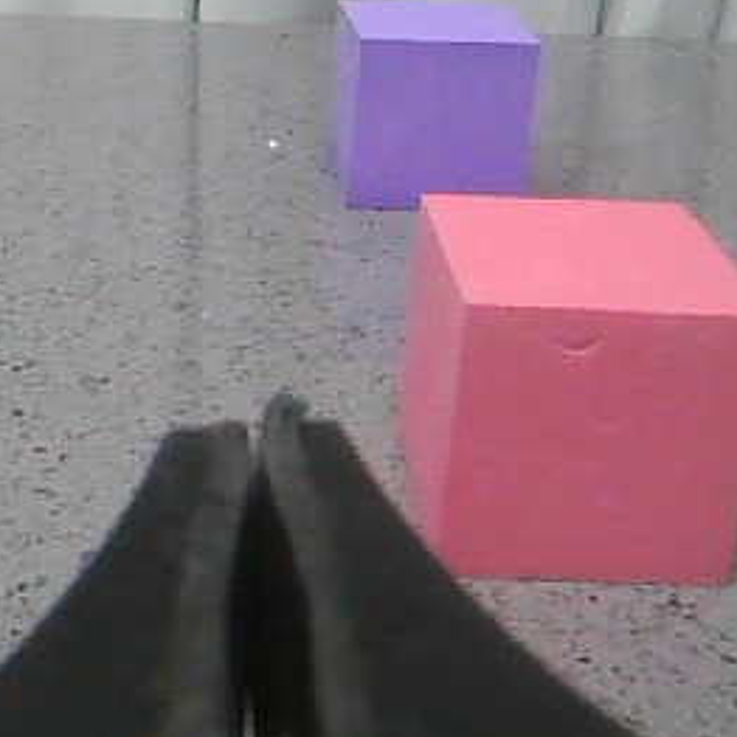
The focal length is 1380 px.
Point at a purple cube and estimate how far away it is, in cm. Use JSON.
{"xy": [431, 74], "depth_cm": 45.5}
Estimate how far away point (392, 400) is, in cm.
34.3
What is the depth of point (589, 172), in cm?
52.0
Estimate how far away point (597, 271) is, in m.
0.273
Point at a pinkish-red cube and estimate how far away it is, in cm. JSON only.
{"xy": [589, 355], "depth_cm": 25.9}
